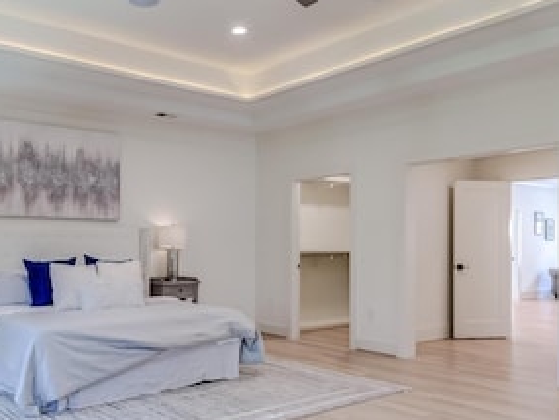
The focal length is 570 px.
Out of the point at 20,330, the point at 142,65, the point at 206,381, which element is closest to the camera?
the point at 20,330

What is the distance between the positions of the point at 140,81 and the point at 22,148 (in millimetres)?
1351

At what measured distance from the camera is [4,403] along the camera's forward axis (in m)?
3.70

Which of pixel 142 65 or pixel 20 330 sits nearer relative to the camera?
pixel 20 330

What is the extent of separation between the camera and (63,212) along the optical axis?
5.71 meters

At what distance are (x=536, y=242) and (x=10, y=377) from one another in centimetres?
1142

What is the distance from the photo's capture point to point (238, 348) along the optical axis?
4.75 metres

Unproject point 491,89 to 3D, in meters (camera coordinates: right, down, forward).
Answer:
(1.86, -1.06, 5.54)

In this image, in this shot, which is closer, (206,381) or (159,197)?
(206,381)

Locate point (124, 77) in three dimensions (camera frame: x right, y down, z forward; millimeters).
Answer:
(-1483, -1235, 5339)

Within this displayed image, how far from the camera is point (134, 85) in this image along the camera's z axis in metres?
5.55

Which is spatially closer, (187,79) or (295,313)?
(187,79)

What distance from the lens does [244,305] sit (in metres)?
7.47

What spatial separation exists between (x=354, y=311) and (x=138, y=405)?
330 centimetres

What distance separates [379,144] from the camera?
252 inches

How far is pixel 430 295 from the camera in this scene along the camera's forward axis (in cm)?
741

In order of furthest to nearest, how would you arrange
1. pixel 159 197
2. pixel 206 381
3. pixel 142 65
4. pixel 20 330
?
pixel 159 197
pixel 142 65
pixel 206 381
pixel 20 330

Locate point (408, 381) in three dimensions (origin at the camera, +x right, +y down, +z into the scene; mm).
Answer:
(1078, 1478, 4913)

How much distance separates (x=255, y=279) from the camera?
7663mm

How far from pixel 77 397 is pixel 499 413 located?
2909mm

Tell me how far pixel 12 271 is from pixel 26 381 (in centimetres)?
191

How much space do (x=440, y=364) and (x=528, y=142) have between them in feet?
7.27

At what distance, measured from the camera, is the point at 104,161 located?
6091 mm
